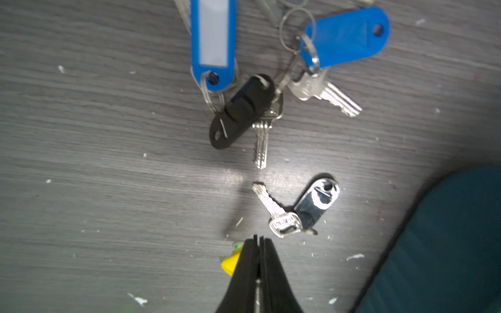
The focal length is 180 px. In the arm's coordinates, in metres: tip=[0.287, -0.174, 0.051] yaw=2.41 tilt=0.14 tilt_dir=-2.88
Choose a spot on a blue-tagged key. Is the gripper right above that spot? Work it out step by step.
Blue-tagged key: pixel (213, 13)
Where the gripper would land: (250, 203)
Offset right in the image ≈ -0.017 m
Offset up in the image ≈ 0.110 m
Image right, in the arm's axes = (cos(yaw), sin(yaw)) = (cos(2.41), sin(2.41)) = (-0.744, 0.668)
Image up, in the arm's axes = (-sin(yaw), cos(yaw)) = (-0.668, -0.744)
Move = offset right · image right + offset up · image up = -0.017 · (-0.744, 0.668) + 0.110 · (-0.668, -0.744) = (-0.061, -0.093) m
New position = tip + move = (0.287, -0.174) + (-0.061, -0.093) = (0.226, -0.267) m
Length of the move = √((-0.061)² + (-0.093)²) = 0.111 m
Lined up (within 0.02 m)? 0.111 ≥ 0.02, so no
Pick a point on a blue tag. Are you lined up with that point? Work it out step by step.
Blue tag: pixel (352, 35)
Where the gripper would land: (250, 203)
Offset right in the image ≈ 0.055 m
Offset up in the image ≈ 0.102 m
Image right, in the arm's axes = (cos(yaw), sin(yaw)) = (cos(2.41), sin(2.41)) = (-0.744, 0.668)
Image up, in the arm's axes = (-sin(yaw), cos(yaw)) = (-0.668, -0.744)
Move = offset right · image right + offset up · image up = 0.055 · (-0.744, 0.668) + 0.102 · (-0.668, -0.744) = (-0.109, -0.039) m
New position = tip + move = (0.287, -0.174) + (-0.109, -0.039) = (0.178, -0.213) m
Length of the move = √((-0.109)² + (-0.039)²) = 0.116 m
Lined up (within 0.02 m)? 0.116 ≥ 0.02, so no
